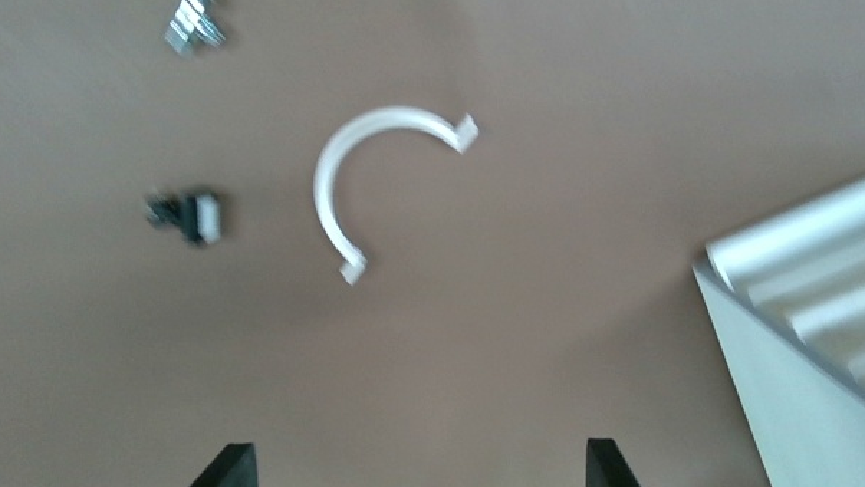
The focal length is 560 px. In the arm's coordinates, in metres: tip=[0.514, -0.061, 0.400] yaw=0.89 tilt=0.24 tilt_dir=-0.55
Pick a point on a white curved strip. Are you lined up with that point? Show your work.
White curved strip: pixel (377, 121)
Going straight down, the gripper lands at: (434, 175)
Offset right in the image ≈ -0.052 m
Offset up in the image ≈ 0.055 m
Image right, in the arm's axes = (cos(yaw), sin(yaw)) = (cos(0.89), sin(0.89)) = (0.629, 0.777)
Image up, in the arm's axes = (-sin(yaw), cos(yaw)) = (-0.777, 0.629)
Move = offset right × image right + offset up × image up = -0.052 × (0.629, 0.777) + 0.055 × (-0.777, 0.629) = (-0.075, -0.006) m
Target = tip + move = (0.514, -0.061) + (-0.075, -0.006) = (0.439, -0.067) m
Length of the move = √((-0.075)² + (-0.006)²) = 0.075 m
Lined up (within 0.02 m)? 0.075 ≥ 0.02, so no
